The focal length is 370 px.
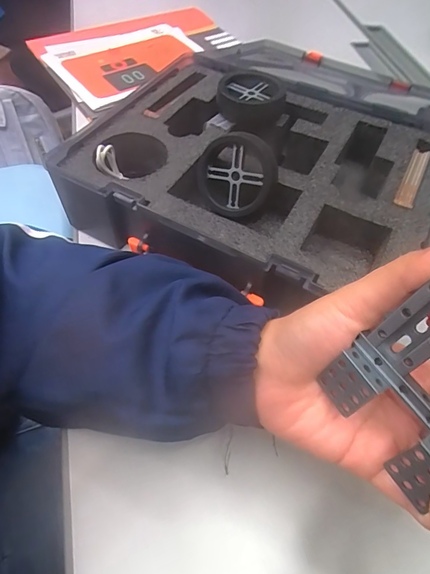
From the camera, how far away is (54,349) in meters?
0.219

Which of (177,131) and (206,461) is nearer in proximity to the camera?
(206,461)

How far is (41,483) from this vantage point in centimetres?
36.4

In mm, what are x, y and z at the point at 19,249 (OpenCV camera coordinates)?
(-138, -26, 259)

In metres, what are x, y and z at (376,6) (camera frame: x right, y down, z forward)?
(0.348, -0.604, 0.792)

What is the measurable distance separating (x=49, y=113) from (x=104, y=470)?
1.014 m

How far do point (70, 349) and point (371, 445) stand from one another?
6.77 inches

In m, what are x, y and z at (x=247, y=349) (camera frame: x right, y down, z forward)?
(0.017, 0.033, 0.197)

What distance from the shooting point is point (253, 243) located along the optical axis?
0.265 m

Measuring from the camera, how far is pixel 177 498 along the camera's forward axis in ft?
0.787

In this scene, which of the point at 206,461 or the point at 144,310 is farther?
the point at 206,461

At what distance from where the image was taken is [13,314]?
22.8 centimetres

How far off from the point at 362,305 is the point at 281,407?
67 mm

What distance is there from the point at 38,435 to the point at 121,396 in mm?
250

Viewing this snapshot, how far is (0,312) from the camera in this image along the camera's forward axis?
8.98 inches

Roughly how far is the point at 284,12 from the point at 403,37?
30.1 cm

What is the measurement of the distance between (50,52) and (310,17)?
1.891ft

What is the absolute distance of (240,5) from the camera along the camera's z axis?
72.4cm

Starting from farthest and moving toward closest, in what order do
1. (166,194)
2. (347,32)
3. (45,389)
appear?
(347,32), (166,194), (45,389)

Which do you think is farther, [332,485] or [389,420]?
[332,485]

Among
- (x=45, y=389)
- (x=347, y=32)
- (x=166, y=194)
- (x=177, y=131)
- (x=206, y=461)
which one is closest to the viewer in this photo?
(x=45, y=389)

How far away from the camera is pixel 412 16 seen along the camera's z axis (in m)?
0.815

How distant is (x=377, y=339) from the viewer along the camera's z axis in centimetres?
17.4
